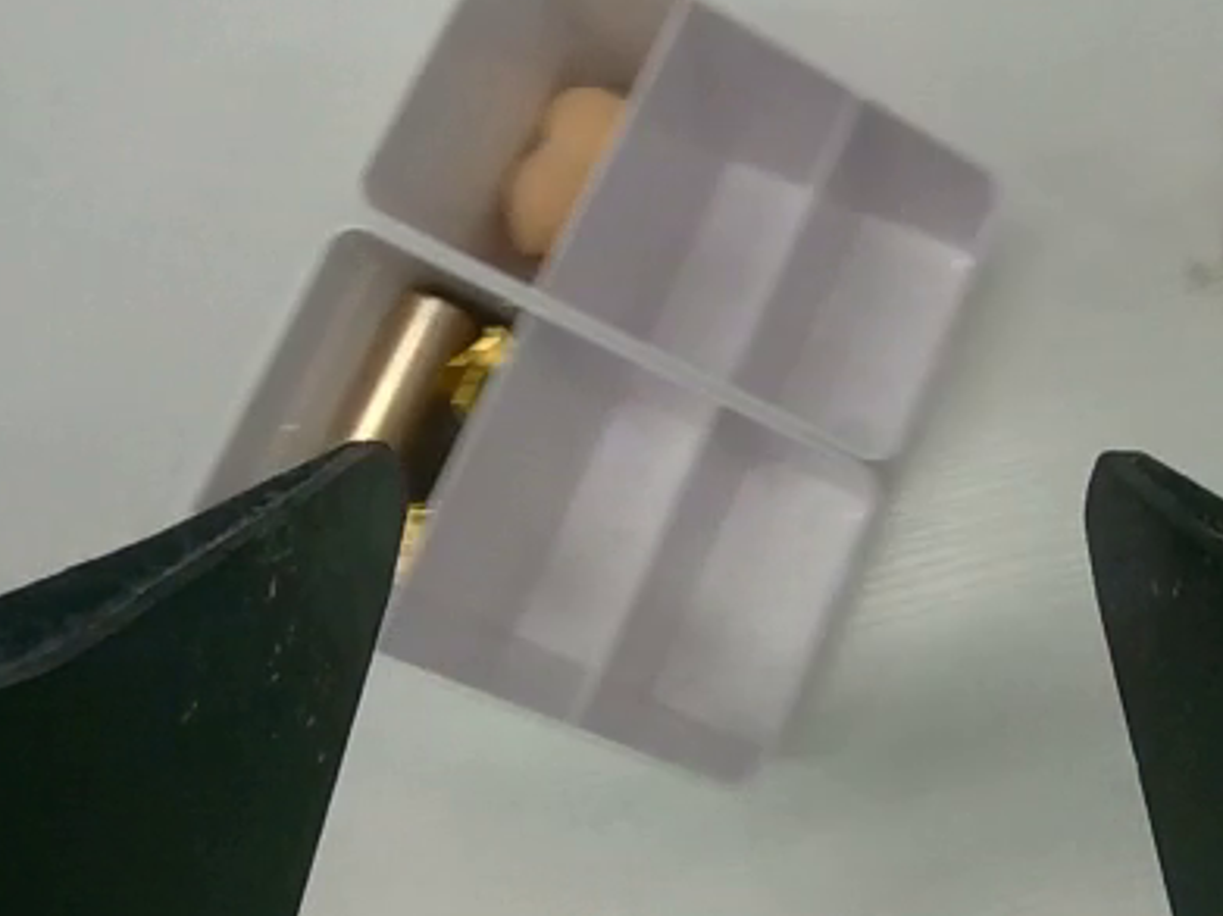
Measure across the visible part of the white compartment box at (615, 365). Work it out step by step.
True size ≈ 18.8 cm
Edge pixels: (459, 679), (775, 47)
Size in the image = √((775 - 459)² + (679 - 47)²) = 707 px
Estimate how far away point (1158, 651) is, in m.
0.122
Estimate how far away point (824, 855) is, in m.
0.381
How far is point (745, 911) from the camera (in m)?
0.379
